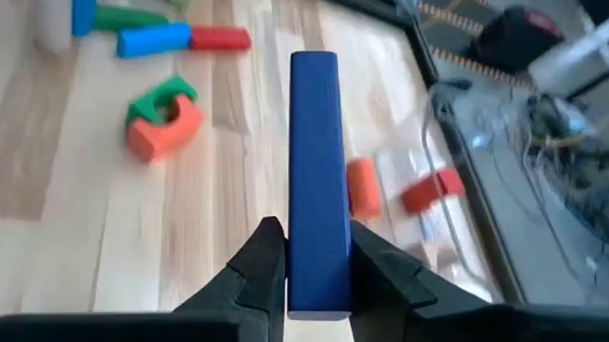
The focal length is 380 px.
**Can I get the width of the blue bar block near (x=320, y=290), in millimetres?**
14 mm

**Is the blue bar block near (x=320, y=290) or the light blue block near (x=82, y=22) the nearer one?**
The blue bar block

